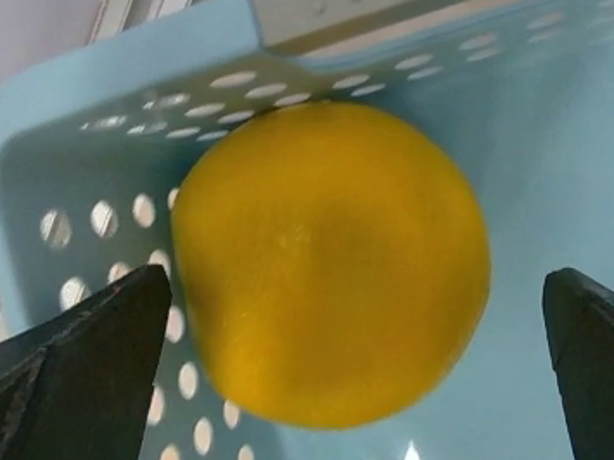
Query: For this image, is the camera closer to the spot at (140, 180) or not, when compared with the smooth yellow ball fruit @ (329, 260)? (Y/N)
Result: N.
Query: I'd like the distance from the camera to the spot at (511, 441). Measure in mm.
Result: It's roughly 186mm from the lens.
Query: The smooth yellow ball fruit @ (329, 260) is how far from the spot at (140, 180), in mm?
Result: Best guess: 55mm.
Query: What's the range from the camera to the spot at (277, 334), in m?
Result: Estimated at 0.140m.
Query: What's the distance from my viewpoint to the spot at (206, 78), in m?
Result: 0.117m, roughly.
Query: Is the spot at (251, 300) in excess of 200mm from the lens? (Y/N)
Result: N.
